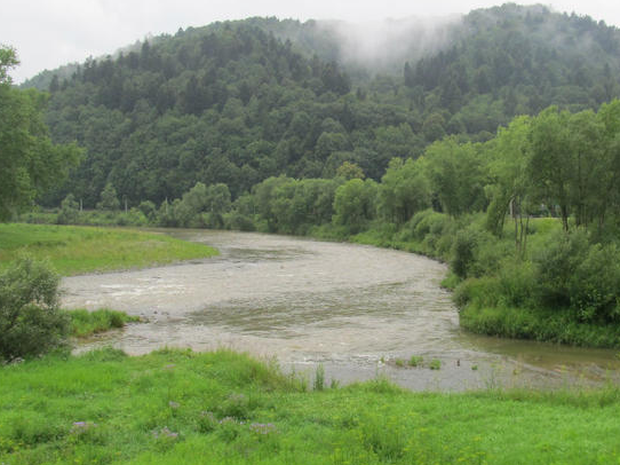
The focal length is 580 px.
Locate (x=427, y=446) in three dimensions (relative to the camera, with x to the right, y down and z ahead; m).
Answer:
(2.35, 4.27, 11.30)

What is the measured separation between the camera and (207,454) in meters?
11.3

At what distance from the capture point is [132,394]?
15997mm

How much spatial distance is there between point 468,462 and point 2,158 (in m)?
63.0

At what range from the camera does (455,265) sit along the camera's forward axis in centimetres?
4428

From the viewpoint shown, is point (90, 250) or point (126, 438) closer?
point (126, 438)

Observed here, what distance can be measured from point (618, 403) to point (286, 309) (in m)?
22.3

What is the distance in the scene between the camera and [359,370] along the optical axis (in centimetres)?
2177

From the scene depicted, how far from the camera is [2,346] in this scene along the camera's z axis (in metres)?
19.4

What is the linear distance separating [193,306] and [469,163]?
45.6m

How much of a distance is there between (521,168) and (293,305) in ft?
56.2

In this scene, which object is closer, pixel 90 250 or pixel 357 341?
pixel 357 341

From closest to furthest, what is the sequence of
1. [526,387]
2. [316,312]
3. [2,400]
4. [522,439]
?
[522,439] < [2,400] < [526,387] < [316,312]

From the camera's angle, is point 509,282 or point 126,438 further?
point 509,282

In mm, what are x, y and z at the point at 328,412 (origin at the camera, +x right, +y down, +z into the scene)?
(498, 4514, 14436)

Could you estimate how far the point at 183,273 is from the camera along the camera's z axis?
53.9 metres

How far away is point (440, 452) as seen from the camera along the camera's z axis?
35.6ft

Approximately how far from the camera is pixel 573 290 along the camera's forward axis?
27.7 m

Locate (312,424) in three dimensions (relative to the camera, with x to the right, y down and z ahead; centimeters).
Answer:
(9, 452, 1364)

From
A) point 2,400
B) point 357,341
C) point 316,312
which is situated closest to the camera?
point 2,400

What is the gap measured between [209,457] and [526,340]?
20.9 metres

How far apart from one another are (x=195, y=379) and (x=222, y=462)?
22.1 ft

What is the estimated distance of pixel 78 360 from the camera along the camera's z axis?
1991cm
